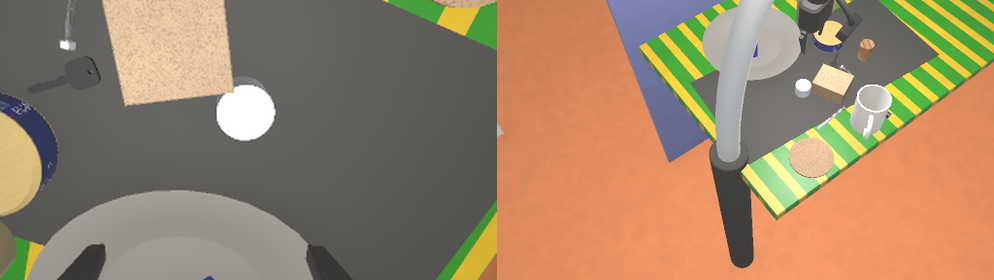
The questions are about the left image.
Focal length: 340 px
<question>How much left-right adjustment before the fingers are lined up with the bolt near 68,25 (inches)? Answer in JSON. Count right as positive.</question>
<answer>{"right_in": -3.6}</answer>
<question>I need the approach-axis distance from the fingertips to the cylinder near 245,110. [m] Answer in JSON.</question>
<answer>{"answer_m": 0.121}</answer>
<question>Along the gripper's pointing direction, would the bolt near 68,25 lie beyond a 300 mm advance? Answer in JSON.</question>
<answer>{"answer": false}</answer>
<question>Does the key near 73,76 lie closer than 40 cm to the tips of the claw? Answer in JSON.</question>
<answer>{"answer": true}</answer>
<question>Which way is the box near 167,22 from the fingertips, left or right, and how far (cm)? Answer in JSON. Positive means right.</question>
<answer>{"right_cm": -2.2}</answer>
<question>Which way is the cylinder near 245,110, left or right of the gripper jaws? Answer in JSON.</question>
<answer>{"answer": "right"}</answer>
